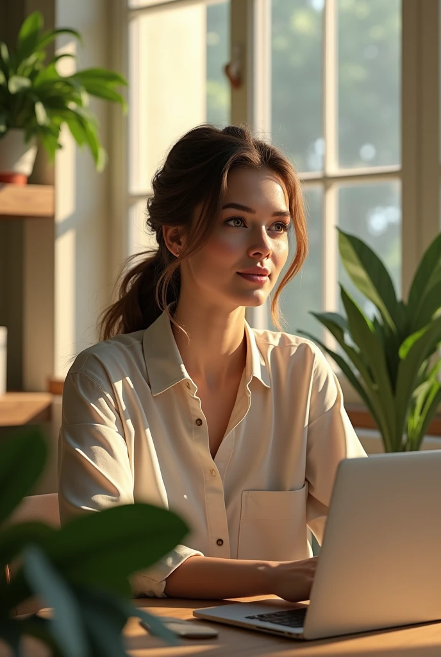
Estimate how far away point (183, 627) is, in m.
1.14
